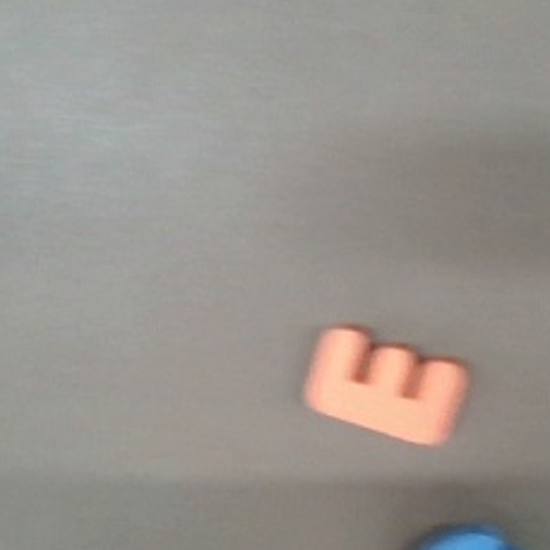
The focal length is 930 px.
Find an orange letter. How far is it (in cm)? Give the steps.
Position in the image: (402, 397)
Endpoints: (314, 364), (458, 410)
Span in pixels = sqrt((458 - 314)**2 + (410 - 364)**2) = 151 px
Real span ~ 3.5 cm
Depth = focal length * real span / span in pixels = 930 * 3.5 / 151 = 21.6 cm
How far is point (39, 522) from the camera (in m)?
0.231
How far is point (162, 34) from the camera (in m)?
0.209
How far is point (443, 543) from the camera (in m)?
0.220
